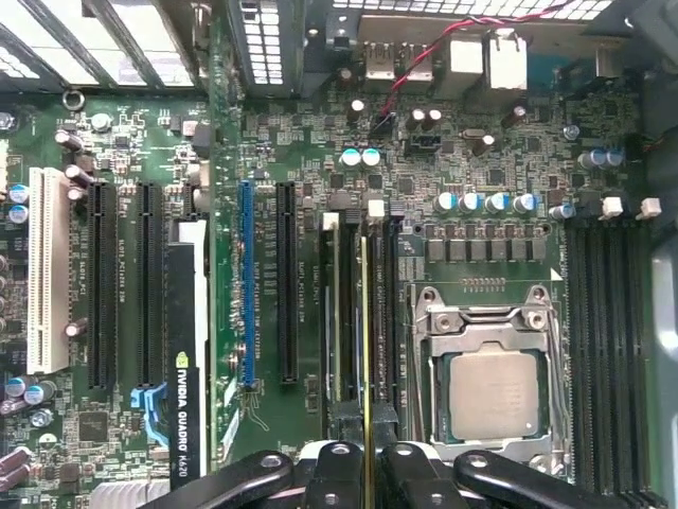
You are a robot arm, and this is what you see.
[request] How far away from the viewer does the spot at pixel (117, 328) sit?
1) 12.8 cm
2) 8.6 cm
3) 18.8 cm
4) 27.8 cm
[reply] 3)
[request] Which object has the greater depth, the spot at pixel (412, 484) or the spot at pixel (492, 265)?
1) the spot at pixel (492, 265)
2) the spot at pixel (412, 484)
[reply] 1)
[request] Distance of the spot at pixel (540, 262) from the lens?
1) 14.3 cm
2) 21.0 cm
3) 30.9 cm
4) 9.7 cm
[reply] 2)
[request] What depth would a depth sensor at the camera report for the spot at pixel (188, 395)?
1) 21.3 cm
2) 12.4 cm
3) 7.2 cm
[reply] 2)
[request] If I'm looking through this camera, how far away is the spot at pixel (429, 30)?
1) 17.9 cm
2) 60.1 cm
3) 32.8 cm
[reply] 1)
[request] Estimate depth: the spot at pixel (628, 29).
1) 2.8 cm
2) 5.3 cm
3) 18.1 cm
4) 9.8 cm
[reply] 3)
